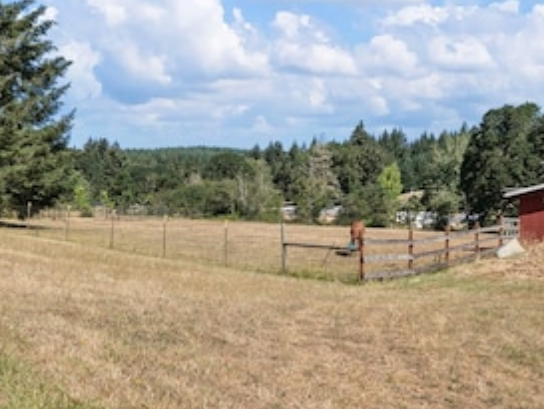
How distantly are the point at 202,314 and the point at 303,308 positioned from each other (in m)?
3.04

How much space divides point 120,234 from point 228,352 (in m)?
34.4

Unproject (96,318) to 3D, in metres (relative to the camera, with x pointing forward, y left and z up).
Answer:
(12.73, 2.95, -1.95)

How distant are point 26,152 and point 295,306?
22.6 m

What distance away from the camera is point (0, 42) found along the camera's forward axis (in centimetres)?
3717

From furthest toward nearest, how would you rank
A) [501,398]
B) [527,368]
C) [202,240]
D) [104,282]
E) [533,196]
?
1. [202,240]
2. [533,196]
3. [104,282]
4. [527,368]
5. [501,398]

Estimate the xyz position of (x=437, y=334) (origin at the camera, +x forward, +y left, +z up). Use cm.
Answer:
(1308, -304, -238)

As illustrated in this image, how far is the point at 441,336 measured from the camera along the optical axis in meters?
12.9

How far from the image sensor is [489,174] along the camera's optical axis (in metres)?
68.7

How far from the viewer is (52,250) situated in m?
25.0

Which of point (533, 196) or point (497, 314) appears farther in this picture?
point (533, 196)

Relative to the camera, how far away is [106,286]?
17080mm

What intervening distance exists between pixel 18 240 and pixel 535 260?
18.2 metres

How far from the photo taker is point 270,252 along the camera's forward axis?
35910mm

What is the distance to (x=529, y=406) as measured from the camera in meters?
8.38

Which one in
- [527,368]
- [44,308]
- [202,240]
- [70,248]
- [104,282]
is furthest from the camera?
[202,240]

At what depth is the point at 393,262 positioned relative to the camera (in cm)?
2864

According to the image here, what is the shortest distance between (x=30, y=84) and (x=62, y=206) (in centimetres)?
847

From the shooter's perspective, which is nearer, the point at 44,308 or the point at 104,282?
the point at 44,308

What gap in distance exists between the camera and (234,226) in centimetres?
6781

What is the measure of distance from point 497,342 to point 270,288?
27.5 feet

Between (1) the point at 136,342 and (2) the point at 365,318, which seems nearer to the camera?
(1) the point at 136,342

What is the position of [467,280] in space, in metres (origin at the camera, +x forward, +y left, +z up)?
(22.59, -6.21, -2.41)
